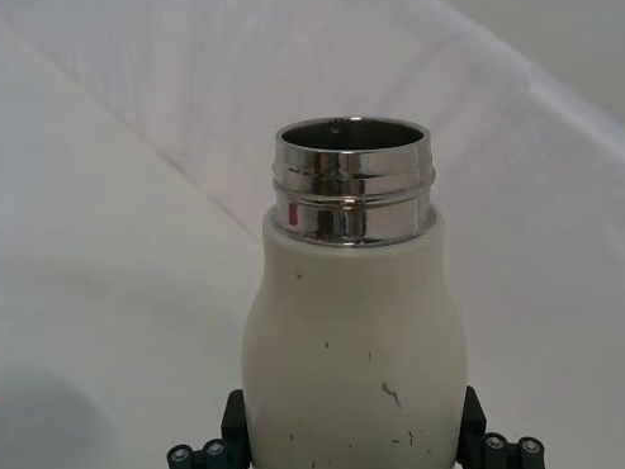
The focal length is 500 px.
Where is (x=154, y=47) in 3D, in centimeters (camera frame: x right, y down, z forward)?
(-17.3, -20.5, 55.4)

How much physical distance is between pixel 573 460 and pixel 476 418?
1.325 ft

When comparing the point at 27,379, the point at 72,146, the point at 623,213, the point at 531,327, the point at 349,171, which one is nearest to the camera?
the point at 349,171

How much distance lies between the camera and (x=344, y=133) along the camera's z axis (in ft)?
0.481

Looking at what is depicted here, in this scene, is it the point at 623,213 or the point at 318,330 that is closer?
the point at 318,330

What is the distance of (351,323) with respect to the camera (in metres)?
0.123

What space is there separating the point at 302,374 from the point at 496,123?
354 mm

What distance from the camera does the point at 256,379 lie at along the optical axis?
0.140 meters

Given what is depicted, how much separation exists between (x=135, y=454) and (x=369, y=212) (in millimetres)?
259

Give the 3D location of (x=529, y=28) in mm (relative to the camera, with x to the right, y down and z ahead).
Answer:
(209, -199, 473)

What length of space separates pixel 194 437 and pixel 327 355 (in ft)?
0.800

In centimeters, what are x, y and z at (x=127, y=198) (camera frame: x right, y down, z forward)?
(-18.0, -3.5, 49.5)

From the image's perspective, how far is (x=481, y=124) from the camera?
423 millimetres

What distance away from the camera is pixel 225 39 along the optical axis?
513 mm

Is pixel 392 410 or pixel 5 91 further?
pixel 5 91

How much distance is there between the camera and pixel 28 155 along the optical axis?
1.531 ft

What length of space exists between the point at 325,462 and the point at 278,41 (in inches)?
17.05

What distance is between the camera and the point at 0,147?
0.455 m

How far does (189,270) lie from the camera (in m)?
0.459

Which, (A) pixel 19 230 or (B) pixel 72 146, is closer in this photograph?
(A) pixel 19 230

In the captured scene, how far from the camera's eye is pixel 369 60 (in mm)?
452

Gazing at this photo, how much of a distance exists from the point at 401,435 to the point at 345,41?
15.73 inches

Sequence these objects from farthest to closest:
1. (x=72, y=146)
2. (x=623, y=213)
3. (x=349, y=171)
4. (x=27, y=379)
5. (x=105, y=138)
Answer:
(x=105, y=138), (x=72, y=146), (x=623, y=213), (x=27, y=379), (x=349, y=171)
